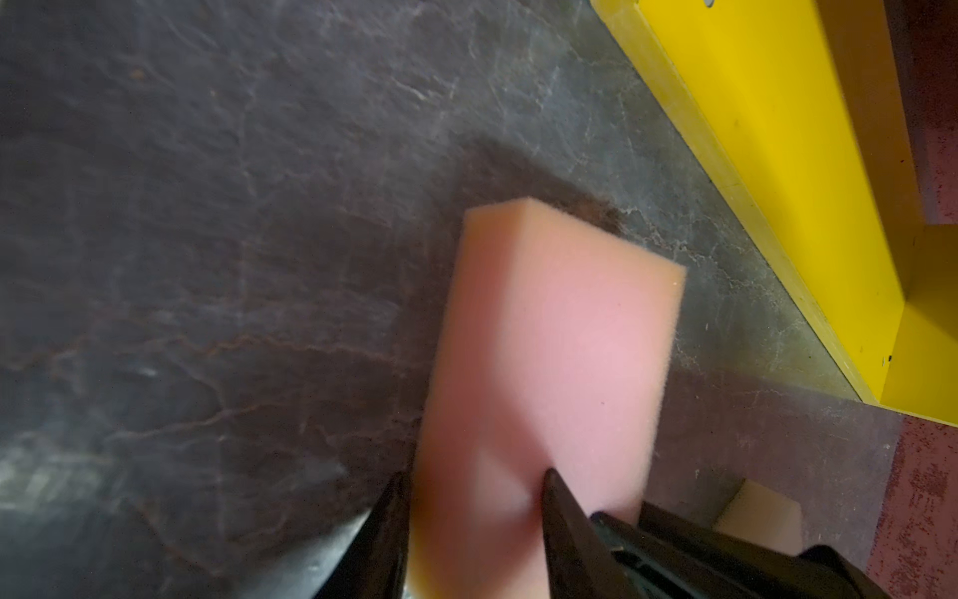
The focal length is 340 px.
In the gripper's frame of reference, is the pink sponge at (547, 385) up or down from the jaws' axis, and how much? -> 2.9 cm up
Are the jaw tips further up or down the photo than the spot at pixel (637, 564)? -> up
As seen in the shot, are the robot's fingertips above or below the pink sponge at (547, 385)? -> below
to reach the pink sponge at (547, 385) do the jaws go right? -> yes
